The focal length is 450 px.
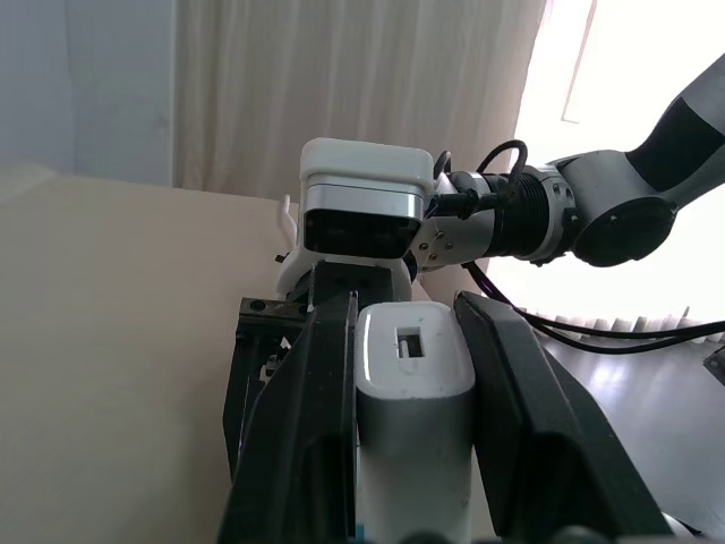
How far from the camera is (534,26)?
134.4cm

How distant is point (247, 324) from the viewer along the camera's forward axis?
168 millimetres

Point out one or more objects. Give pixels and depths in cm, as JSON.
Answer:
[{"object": "pale pleated curtain", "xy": [341, 90], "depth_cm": 140.4}]

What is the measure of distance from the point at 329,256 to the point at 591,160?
0.218m

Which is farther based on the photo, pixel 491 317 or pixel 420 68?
pixel 420 68

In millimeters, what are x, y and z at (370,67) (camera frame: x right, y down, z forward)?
(22, -624, 1359)

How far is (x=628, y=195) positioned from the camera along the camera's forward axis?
0.930 ft

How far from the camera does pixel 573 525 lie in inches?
2.37

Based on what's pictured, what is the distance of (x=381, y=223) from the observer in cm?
15.7

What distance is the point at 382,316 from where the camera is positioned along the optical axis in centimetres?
9.3

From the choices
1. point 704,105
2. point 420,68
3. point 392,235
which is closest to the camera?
point 392,235

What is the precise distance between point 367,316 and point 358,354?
0.041ft

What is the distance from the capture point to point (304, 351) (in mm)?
76

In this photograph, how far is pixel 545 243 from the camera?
29.7 centimetres

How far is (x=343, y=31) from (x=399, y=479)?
146.3cm

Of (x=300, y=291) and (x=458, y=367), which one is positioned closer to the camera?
(x=458, y=367)

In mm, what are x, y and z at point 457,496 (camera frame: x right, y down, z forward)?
(18, 43, 84)
